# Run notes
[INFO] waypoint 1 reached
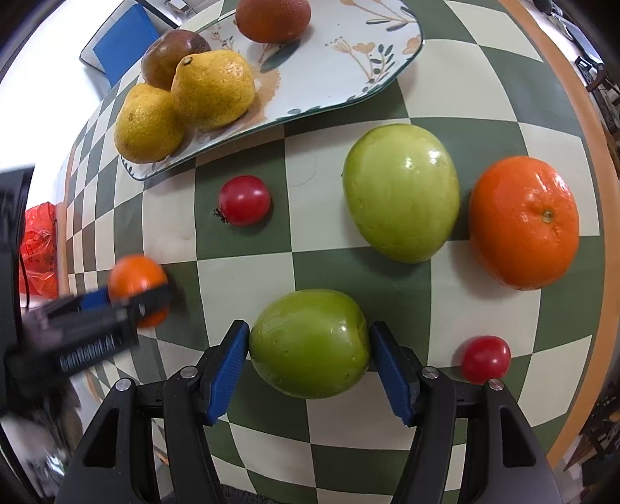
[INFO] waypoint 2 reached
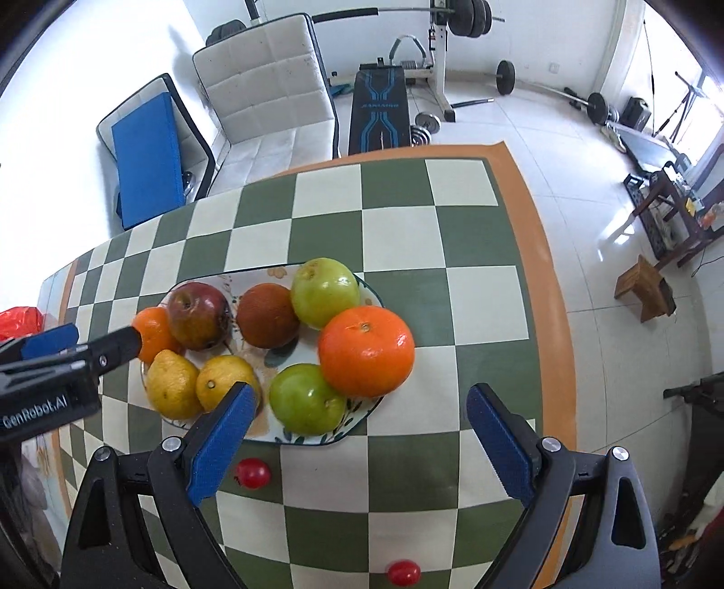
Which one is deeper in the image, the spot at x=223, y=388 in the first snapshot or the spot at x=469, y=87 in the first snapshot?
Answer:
The spot at x=469, y=87 in the first snapshot is the more distant one.
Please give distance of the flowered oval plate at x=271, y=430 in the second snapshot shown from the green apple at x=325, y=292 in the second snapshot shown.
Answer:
Roughly 127 millimetres.
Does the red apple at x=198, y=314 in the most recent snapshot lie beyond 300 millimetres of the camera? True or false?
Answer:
false
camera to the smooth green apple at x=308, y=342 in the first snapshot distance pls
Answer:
I'd estimate 91 millimetres.
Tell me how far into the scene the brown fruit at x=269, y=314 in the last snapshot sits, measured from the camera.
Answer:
Estimated at 208 millimetres.
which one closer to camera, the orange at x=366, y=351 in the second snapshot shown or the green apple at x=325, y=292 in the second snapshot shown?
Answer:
The orange is nearer the lens.
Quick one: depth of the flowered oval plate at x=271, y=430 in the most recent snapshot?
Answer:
214 millimetres or so.
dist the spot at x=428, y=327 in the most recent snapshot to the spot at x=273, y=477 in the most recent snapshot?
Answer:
Somewhere around 201 millimetres.
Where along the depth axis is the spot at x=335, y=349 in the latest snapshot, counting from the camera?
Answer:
It's 173 millimetres away.
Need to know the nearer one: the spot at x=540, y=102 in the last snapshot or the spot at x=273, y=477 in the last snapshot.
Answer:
Should be the spot at x=273, y=477 in the last snapshot.
